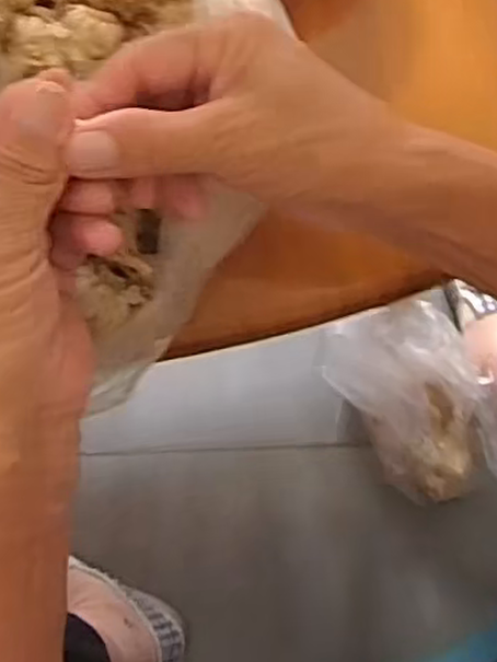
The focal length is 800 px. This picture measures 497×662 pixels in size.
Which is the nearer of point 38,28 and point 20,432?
point 20,432

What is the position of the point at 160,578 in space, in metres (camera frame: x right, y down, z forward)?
(-0.085, 0.240, 0.809)

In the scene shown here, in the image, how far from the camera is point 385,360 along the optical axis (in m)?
0.750

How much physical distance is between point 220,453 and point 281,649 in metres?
0.202

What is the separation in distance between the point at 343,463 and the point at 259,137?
0.587m

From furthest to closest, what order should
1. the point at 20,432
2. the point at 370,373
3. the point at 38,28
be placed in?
the point at 370,373
the point at 38,28
the point at 20,432

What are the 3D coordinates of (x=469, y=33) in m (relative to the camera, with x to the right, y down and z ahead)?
(0.118, -0.159, 0.411)

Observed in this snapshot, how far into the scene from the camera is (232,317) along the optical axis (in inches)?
15.47

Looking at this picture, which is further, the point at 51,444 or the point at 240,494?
the point at 240,494

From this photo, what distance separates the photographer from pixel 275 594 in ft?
2.702

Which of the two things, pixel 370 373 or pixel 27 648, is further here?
pixel 370 373

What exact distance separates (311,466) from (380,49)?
49.2cm

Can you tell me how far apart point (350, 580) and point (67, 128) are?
0.659 meters

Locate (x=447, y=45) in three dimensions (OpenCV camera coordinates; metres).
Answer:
(0.105, -0.151, 0.408)

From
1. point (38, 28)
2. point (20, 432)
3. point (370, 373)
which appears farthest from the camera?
point (370, 373)

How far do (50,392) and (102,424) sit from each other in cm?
51.8

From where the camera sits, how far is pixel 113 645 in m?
0.674

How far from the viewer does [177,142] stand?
0.272 metres

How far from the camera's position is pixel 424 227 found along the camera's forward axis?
0.959 ft

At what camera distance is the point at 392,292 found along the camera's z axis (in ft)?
1.302

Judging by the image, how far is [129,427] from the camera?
79.3 cm

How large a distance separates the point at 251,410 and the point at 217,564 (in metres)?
0.155

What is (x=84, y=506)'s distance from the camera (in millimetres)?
789
